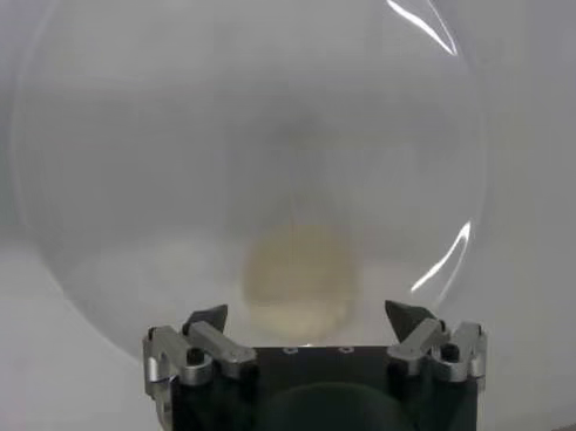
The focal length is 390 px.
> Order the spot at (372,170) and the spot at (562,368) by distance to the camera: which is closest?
spot at (372,170)
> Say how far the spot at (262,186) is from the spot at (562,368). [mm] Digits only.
309
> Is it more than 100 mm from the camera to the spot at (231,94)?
yes
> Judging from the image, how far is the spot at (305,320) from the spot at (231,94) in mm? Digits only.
166
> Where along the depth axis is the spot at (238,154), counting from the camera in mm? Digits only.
267
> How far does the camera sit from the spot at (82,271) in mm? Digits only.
240
